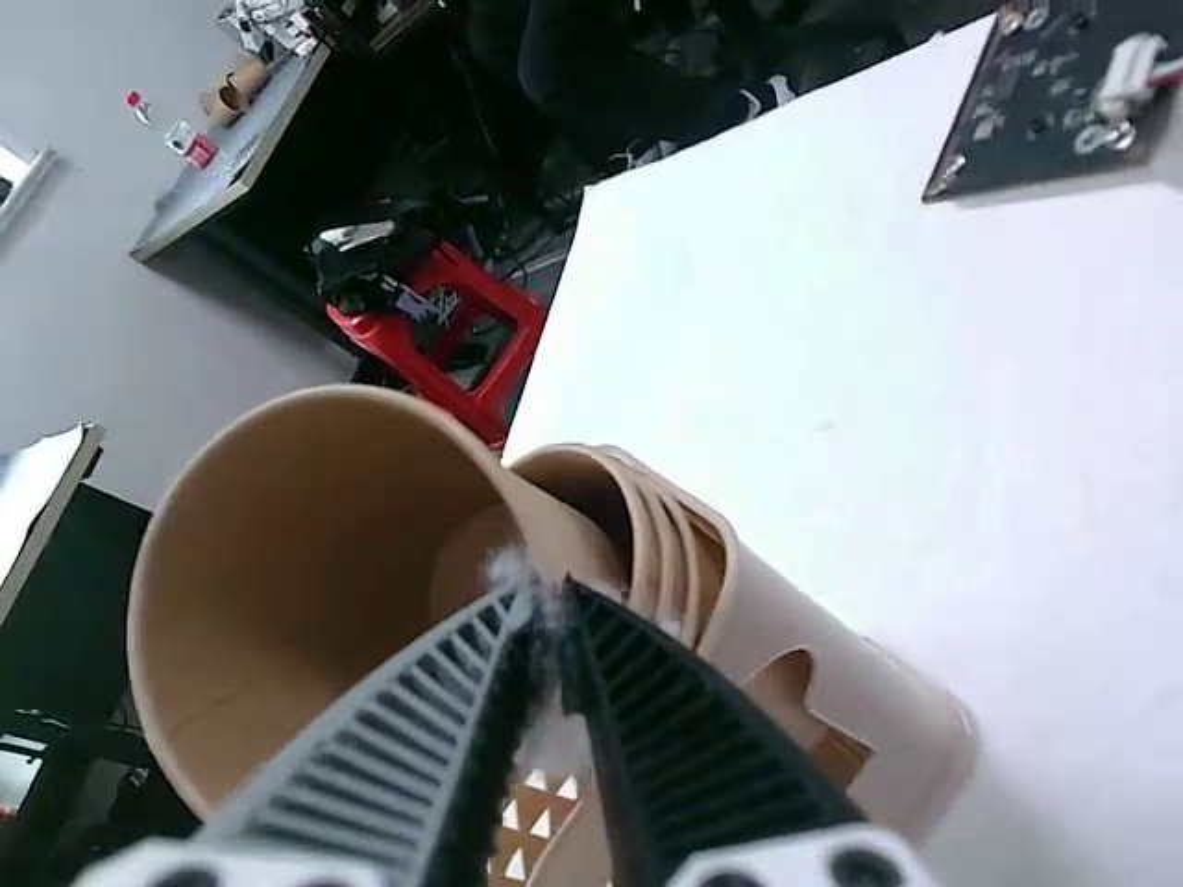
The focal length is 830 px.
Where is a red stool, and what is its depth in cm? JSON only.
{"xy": [383, 333], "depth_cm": 172.1}
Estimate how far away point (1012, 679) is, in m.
0.284
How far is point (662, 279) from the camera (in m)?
0.526
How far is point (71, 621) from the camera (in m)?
1.611
